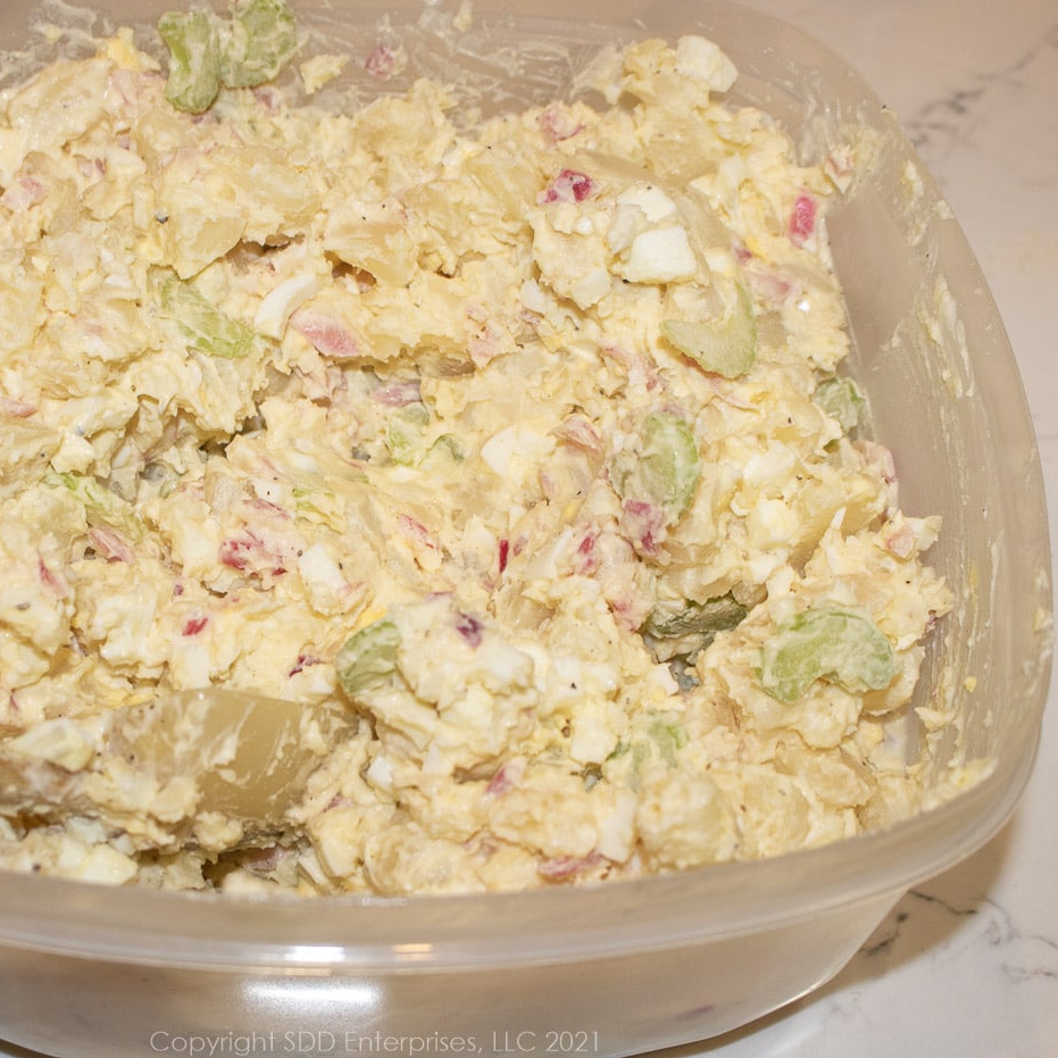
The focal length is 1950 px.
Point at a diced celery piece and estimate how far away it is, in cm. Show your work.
Position in the image: (825, 654)
Endpoints: (759, 661), (890, 647)
Size in pixels = √((890 - 759)² + (661 - 647)²) = 132 px
Real size ≈ 2.5 cm
Distance from the camera = focal length · real size / size in pixels = 1950 · 2.5 / 132 = 36.9 cm
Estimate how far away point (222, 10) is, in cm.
43.6
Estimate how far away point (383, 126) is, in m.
0.44
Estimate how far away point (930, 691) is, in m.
0.39
